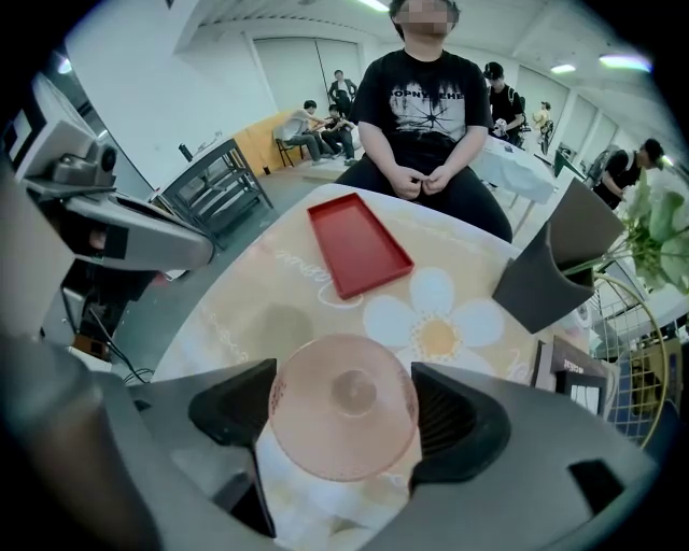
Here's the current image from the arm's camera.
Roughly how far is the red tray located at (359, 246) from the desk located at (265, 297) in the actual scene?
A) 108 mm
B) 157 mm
B
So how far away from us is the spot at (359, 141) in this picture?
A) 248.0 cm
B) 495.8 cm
A
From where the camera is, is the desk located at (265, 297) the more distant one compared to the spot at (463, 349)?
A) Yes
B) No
A
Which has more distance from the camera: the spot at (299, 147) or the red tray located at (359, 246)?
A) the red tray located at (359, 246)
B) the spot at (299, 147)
B
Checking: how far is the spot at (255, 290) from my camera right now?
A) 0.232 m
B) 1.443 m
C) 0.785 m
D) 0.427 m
A
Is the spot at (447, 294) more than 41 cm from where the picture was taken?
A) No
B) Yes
A
